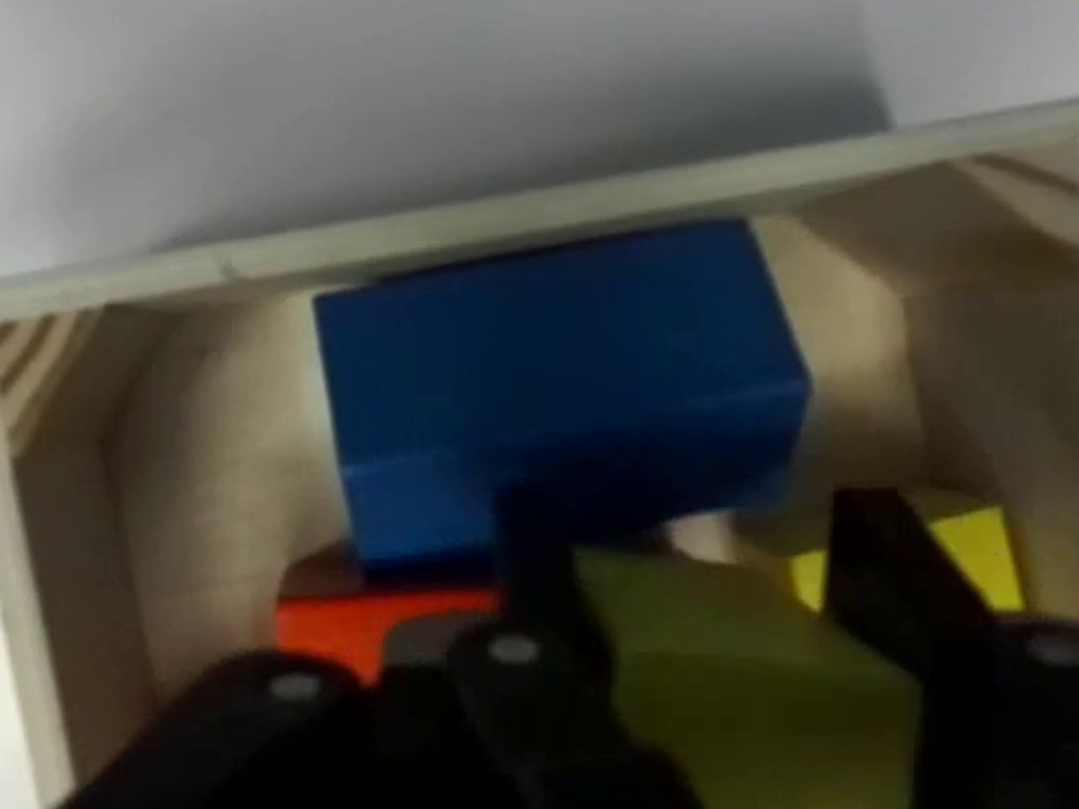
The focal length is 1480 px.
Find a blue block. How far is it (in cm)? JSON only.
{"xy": [558, 369], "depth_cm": 18.8}
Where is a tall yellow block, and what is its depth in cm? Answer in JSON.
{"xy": [776, 723], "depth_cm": 13.7}
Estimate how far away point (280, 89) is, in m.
0.22
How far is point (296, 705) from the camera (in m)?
0.12
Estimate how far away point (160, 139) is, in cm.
22.3
